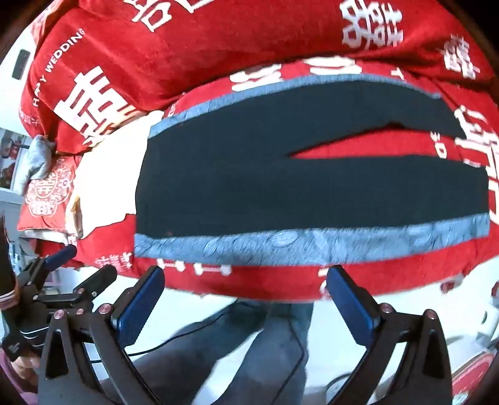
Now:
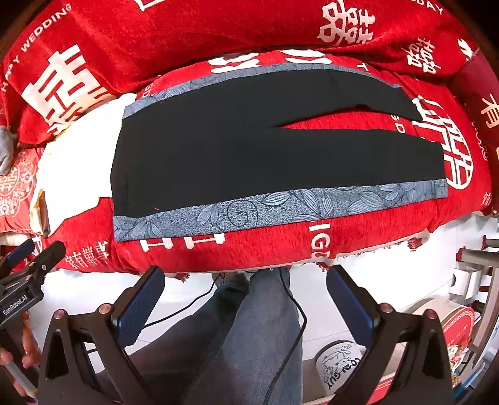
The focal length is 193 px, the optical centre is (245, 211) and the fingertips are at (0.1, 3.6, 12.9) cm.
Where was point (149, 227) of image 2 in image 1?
[163, 250]
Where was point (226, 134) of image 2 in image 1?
[237, 162]
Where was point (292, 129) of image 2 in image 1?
[308, 156]
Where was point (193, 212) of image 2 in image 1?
[201, 242]
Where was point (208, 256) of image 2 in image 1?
[215, 284]
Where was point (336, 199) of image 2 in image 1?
[353, 243]
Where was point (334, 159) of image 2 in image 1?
[355, 194]
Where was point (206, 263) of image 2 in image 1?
[214, 290]
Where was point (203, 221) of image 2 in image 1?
[209, 252]
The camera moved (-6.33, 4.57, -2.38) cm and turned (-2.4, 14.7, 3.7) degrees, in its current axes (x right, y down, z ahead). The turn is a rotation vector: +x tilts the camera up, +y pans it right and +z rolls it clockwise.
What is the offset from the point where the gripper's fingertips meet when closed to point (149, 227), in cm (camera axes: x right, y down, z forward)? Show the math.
Match in image 1: (163, 250)
Lens distortion: small
Without the rotation = (163, 250) rotated by (2.4, -14.7, -3.7) degrees = (100, 255)
Disparity in x = 100 - 149 = -49 px
Pixels from centre = 100 - 245 = -145 px
Depth = (focal length · move right - pixels from centre · move ahead) / disparity = (193 · (-6.33) - (-145) · (-2.38)) / (-49) = (-1221.69 - 345.1) / (-49) = -1566.79 / (-49) = 32.0 cm
Right of the camera ≈ -17.6 cm
Down from the camera ≈ 3.0 cm
From the fingertips = (right, down, depth) - fingertips = (-17.6, 3.0, 32.0) - (0.1, 3.6, 12.9) = (-17.7, -0.6, 19.1) cm
Would the fingertips close on that exact spot? no
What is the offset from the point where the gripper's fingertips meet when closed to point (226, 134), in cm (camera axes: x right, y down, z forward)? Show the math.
Match in image 1: (237, 162)
Lens distortion: small
Without the rotation = (237, 162) rotated by (2.4, -14.7, -3.7) degrees = (182, 153)
Disparity in x = 182 - 226 = -44 px
Pixels from centre = 182 - 245 = -63 px
Depth = (focal length · move right - pixels from centre · move ahead) / disparity = (193 · (-6.33) - (-63) · (-2.38)) / (-44) = (-1221.69 - 149.94) / (-44) = -1371.63 / (-44) = 31.2 cm
Right of the camera ≈ -3.3 cm
Down from the camera ≈ -13.1 cm
From the fingertips = (right, down, depth) - fingertips = (-3.3, -13.1, 31.2) - (0.1, 3.6, 12.9) = (-3.4, -16.7, 18.3) cm
Would the fingertips close on that exact spot? no
